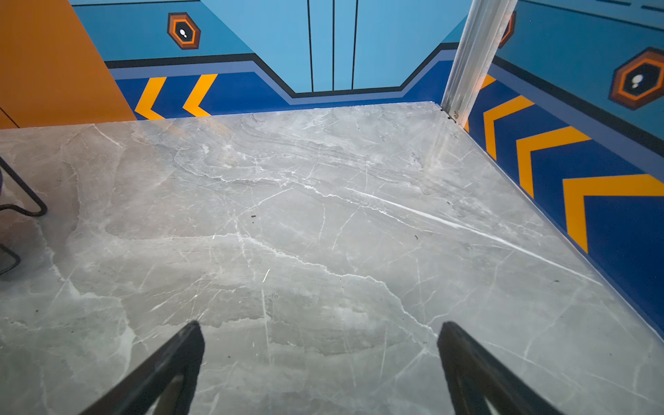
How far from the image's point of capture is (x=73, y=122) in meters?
0.416

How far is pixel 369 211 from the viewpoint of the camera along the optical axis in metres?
0.249

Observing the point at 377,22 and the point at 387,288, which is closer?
the point at 387,288

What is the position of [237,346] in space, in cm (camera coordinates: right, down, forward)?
(-6.2, 9.7, 16.6)

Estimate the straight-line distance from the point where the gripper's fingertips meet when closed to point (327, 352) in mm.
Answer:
83

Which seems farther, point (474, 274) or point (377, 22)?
point (377, 22)

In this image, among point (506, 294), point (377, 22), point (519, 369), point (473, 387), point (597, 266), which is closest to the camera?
point (473, 387)

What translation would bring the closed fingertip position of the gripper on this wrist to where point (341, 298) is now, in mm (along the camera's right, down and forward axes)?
(15, 23, 93)

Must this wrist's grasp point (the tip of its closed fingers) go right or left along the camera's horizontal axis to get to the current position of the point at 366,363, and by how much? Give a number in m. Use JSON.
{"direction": "right", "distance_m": 0.030}

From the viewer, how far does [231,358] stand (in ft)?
0.528

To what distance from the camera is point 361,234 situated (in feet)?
0.750

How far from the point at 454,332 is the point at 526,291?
15.5 centimetres

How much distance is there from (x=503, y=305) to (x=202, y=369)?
0.225 m

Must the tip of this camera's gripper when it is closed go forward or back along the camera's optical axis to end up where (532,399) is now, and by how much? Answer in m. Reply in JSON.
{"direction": "back", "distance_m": 0.034}

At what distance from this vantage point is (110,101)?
15.73 inches

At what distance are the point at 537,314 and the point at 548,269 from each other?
46 mm

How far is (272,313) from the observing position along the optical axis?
180 millimetres

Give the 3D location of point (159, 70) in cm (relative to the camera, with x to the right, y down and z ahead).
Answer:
(-26.6, -19.8, 37.7)

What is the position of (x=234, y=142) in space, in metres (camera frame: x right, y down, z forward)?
(-0.131, -0.081, 0.344)

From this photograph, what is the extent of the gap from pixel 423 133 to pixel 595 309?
0.819 ft

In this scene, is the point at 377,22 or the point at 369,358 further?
the point at 377,22

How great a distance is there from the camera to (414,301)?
185 mm

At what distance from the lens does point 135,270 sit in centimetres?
20.7

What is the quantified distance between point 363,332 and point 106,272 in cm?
22.7

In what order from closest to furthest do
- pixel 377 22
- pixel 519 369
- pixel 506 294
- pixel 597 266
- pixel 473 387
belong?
1. pixel 473 387
2. pixel 519 369
3. pixel 506 294
4. pixel 597 266
5. pixel 377 22

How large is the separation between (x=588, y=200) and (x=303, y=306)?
0.326 meters

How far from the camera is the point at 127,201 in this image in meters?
0.265
